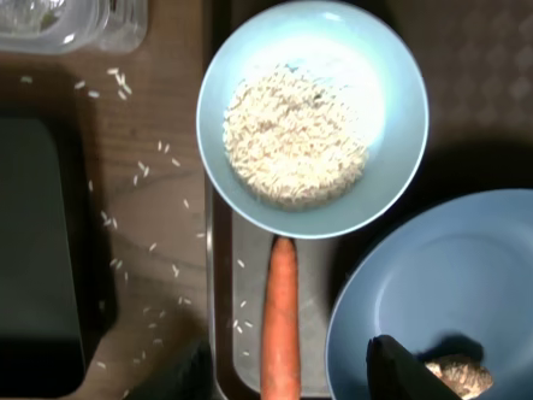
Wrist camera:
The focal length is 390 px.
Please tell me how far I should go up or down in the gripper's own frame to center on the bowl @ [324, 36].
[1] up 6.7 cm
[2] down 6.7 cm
[1]

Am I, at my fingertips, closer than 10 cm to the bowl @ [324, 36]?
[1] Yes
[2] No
[2]

